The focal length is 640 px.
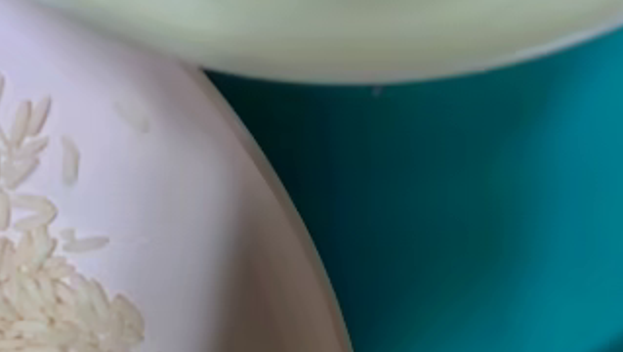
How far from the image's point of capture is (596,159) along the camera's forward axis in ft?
0.34

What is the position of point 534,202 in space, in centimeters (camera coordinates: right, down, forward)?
(3.8, 0.4, 10.5)

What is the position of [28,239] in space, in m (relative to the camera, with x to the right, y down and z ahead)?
(-0.047, 0.011, 0.108)

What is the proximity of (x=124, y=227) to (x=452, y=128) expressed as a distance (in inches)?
2.23

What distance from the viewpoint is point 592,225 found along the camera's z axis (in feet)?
0.34

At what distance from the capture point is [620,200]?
10.3cm

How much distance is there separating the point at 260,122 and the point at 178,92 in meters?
0.01

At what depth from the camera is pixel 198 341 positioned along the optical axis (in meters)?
0.11

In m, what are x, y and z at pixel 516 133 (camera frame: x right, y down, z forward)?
(0.034, -0.007, 0.104)

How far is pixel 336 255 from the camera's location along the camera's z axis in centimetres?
10.9

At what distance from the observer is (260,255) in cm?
10.4

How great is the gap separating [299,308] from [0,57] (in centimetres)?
6.1

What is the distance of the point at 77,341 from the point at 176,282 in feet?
0.07

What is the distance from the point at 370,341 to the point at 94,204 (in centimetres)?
5.2

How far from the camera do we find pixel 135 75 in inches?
4.12

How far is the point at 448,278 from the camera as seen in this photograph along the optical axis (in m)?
0.11

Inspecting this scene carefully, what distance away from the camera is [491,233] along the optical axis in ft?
0.35
